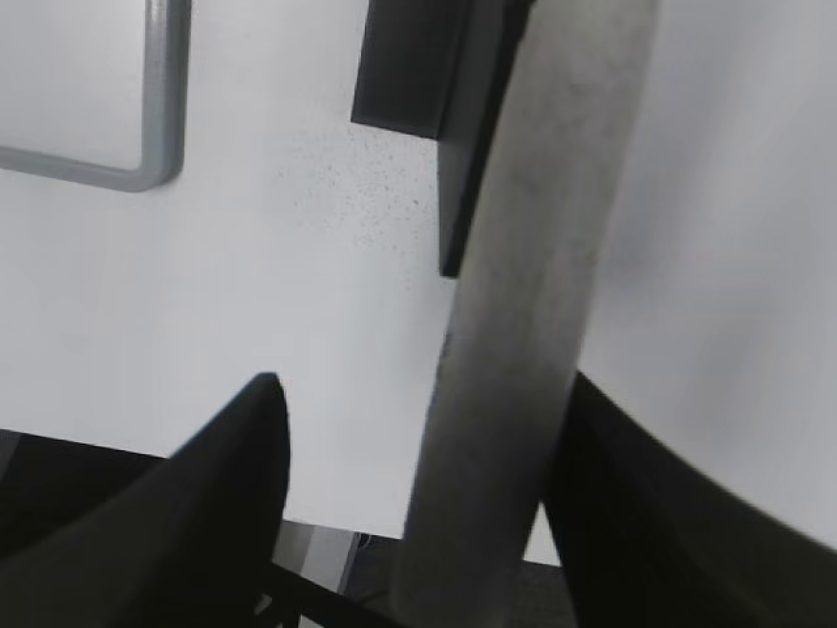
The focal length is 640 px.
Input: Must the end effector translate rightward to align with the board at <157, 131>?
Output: no
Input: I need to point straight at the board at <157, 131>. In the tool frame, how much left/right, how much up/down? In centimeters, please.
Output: Move 8.4 centimeters left and 3.2 centimeters up.
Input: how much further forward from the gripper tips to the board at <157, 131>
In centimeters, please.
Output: The board at <157, 131>: 12.2 centimeters.
